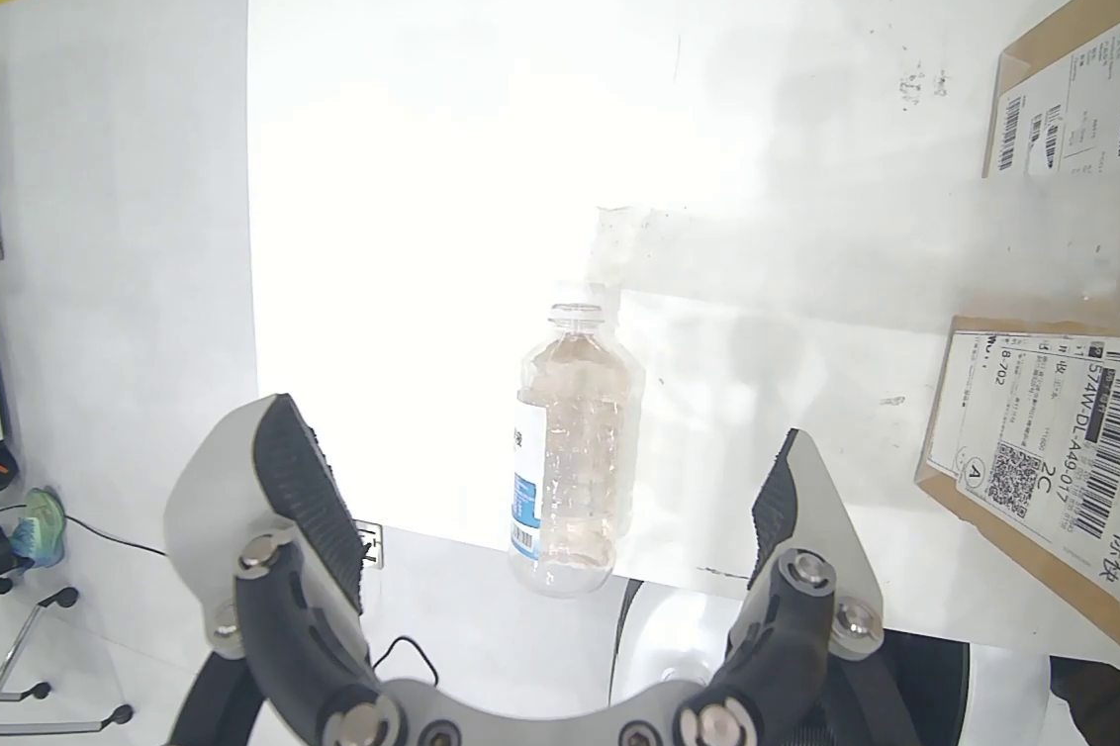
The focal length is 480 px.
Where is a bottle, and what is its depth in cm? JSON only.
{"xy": [577, 383], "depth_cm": 22.7}
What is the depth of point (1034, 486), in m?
0.18
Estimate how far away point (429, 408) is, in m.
0.33
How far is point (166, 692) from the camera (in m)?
1.41
